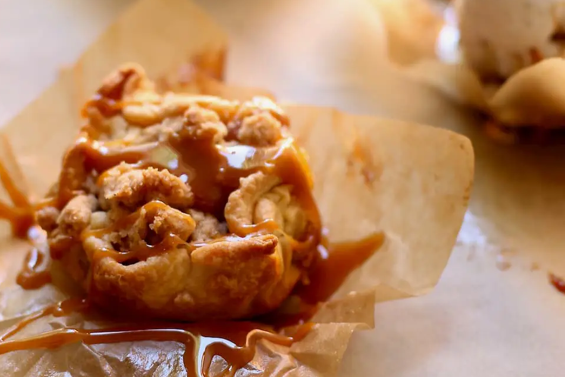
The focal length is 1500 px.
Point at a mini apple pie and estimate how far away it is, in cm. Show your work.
Location: (181, 204)
Edges: (54, 186), (319, 228)
Size in the image = sqrt((319 - 54)**2 + (228 - 186)**2) = 268 px
Real size ~ 6.9 cm
Distance = focal length * real size / size in the image = 1500 * 6.9 / 268 = 38.6 cm
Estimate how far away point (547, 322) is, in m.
0.398
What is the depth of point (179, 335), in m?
0.382
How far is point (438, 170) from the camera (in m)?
0.404
